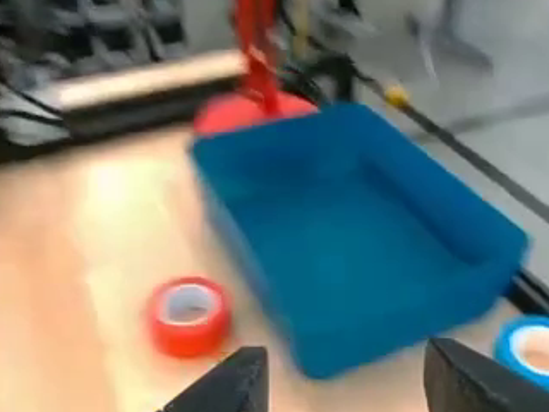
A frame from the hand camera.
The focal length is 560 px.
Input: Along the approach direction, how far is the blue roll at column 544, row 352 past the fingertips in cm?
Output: 23.9
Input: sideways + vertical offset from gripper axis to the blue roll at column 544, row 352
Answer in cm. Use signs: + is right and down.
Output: 16.2, 13.4
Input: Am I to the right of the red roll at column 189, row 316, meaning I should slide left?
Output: Yes
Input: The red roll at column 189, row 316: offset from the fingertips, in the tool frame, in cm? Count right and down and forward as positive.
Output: -8.9, 13.1, 28.9
